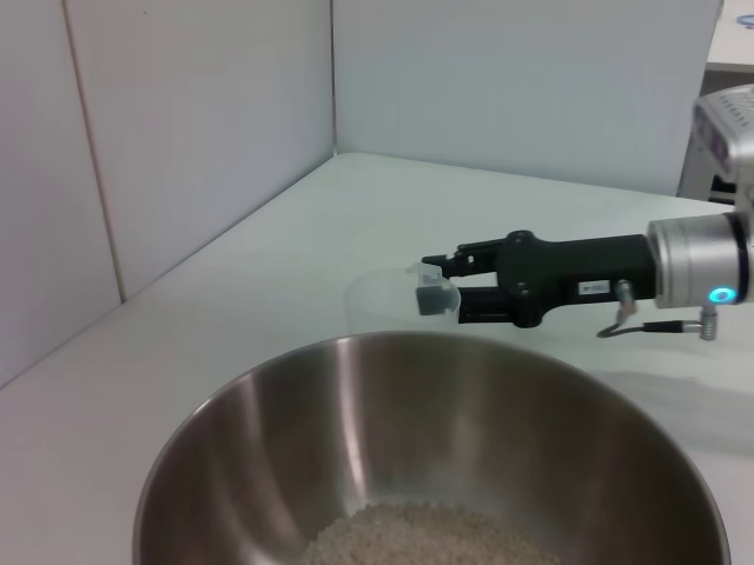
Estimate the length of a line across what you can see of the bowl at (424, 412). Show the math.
Real size: about 21.7 cm
Opposite edges: (164, 448), (679, 448)
Size in pixels = 679 - 164 = 515 px
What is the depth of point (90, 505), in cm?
39.6
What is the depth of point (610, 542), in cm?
33.2
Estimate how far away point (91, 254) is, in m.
0.530
